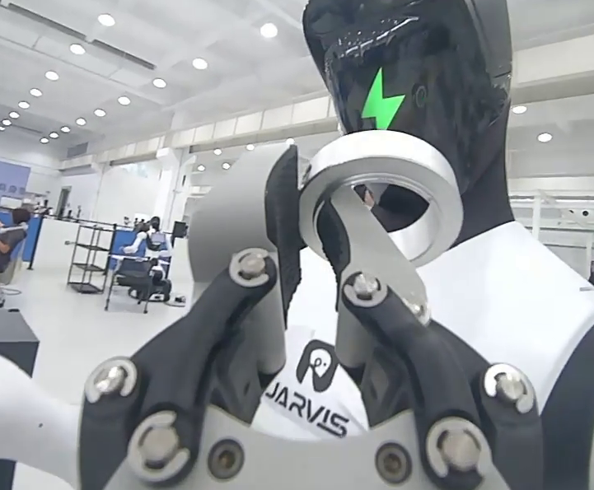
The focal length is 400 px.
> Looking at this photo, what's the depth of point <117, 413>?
2.8 inches, roughly.
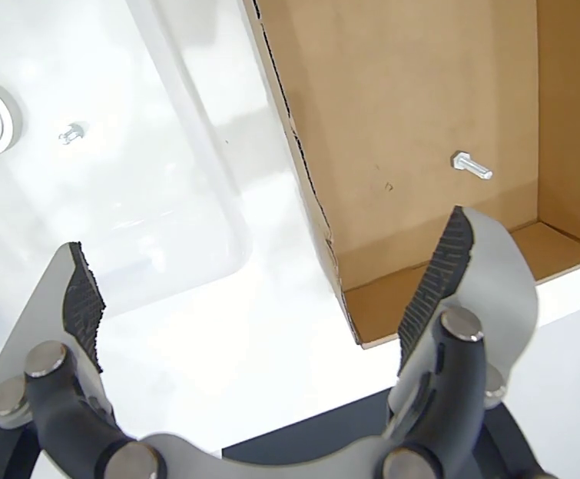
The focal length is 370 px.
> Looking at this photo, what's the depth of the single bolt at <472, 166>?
11.9 inches, roughly.
